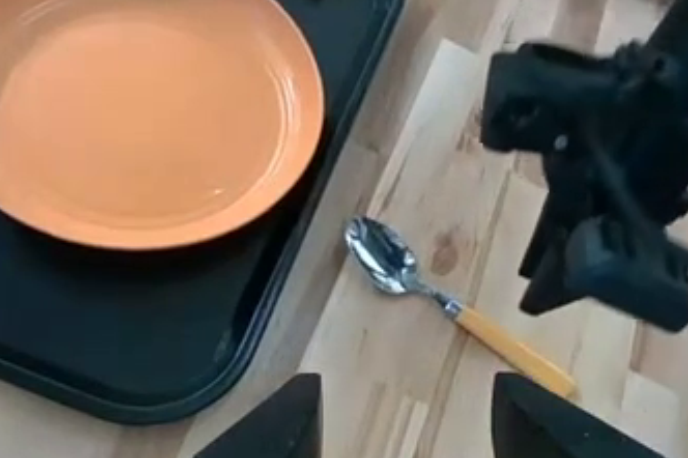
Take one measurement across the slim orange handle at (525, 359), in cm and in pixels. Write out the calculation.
Real size ~ 10.0 cm
Edges: (461, 313), (576, 395)
Size in pixels = sqrt((576 - 461)**2 + (395 - 313)**2) = 141 px
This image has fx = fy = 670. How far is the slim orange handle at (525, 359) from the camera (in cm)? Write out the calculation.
Depth = focal length * real size / size in pixels = 670 * 10.0 / 141 = 47.5 cm
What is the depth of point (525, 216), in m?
0.531
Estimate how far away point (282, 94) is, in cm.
49.2
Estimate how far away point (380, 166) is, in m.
0.514
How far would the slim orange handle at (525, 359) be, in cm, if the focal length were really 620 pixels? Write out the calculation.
Depth = focal length * real size / size in pixels = 620 * 10.0 / 141 = 44.0 cm
